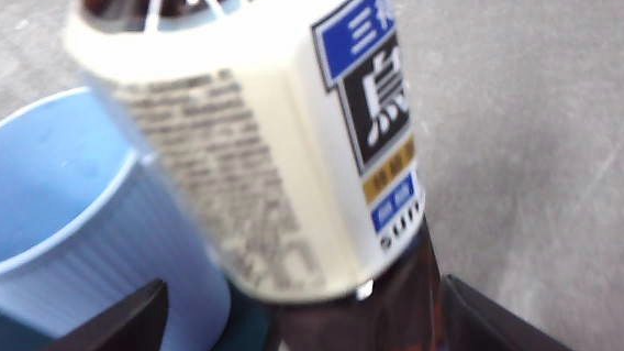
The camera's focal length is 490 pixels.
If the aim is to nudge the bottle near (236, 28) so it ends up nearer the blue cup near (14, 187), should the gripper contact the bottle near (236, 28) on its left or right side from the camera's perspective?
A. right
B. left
A. right
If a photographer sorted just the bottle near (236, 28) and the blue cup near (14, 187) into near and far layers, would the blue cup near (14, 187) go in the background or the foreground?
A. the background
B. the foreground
A. the background
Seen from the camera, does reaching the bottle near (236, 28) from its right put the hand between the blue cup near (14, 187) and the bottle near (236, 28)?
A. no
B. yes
A. no
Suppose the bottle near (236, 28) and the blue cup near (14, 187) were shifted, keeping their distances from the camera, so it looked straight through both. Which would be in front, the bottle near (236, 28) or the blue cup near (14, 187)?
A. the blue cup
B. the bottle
B. the bottle
